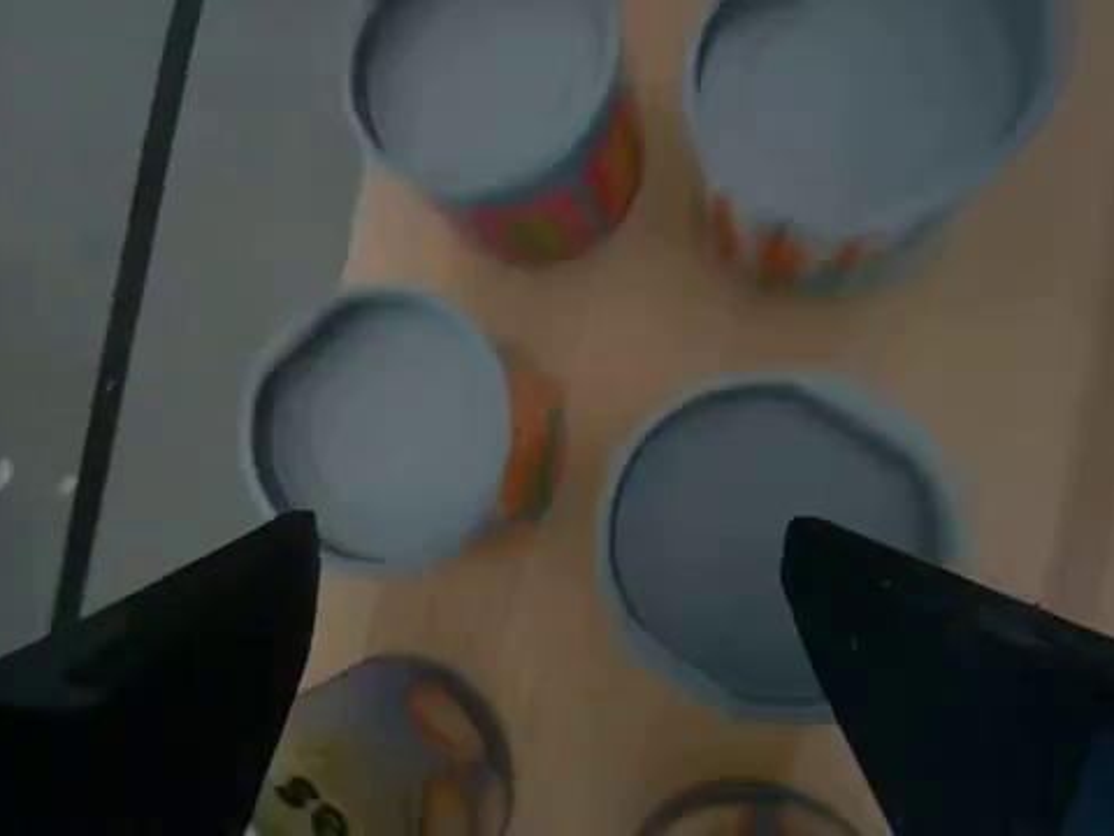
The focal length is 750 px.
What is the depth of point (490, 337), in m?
0.209
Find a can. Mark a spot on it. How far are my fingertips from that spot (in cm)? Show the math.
Where the fingertips would meet: pixel (571, 557), depth ≈ 11.0 cm
Can: pixel (488, 94), depth ≈ 15.9 cm
Forward = object depth - fingertip depth = 15.9 - 11.0 = 4.9 cm
Right of the fingertips ≈ -1.3 cm
Down from the fingertips ≈ -9.0 cm
Straight-line distance = √(forward² + right² + down²) = √(4.9² + (-1.3)² + (-9.0)²) = 10.3 cm
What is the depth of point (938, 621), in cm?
7.7
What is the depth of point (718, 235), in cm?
17.8
